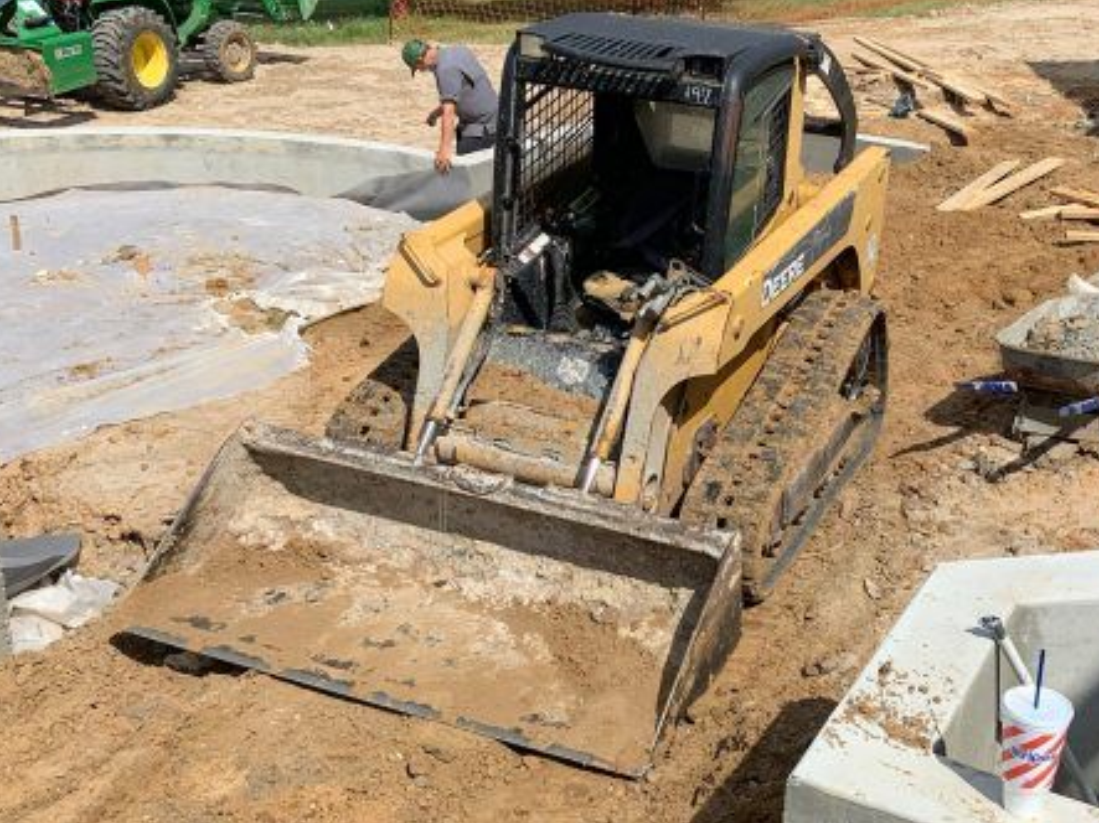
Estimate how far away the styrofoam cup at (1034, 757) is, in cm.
320.9
